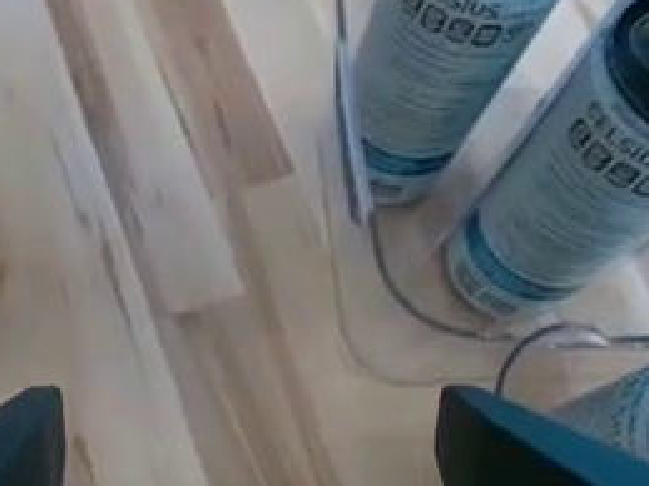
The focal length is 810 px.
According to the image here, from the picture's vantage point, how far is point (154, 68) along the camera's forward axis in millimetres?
408

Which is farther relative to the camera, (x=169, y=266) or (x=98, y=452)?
(x=169, y=266)

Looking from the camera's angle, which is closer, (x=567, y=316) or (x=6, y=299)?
(x=6, y=299)

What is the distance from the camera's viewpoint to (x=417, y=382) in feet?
1.209

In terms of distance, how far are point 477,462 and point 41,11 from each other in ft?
1.258

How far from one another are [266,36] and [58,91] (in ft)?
0.363

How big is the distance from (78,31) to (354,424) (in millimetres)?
240

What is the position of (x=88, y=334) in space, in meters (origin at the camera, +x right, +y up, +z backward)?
(-0.105, -0.041, -0.350)

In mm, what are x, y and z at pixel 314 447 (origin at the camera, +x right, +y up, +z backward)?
(-5, -87, -349)

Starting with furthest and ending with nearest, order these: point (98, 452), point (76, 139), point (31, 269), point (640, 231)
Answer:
point (76, 139), point (31, 269), point (98, 452), point (640, 231)

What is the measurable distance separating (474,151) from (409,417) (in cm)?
13.8

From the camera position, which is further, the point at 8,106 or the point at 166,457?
the point at 8,106

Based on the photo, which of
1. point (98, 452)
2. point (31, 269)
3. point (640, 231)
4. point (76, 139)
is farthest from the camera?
point (76, 139)

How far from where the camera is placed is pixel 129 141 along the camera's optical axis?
0.390 m

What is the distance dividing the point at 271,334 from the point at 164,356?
0.049 metres

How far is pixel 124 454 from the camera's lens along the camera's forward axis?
333mm

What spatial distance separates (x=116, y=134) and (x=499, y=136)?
0.619 feet

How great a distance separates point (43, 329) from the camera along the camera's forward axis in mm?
347

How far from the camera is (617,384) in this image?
242 millimetres

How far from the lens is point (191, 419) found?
34.4 cm

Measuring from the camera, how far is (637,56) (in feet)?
0.823

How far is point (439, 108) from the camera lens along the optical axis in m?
0.313

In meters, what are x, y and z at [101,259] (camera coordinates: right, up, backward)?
(-0.103, -0.007, -0.364)
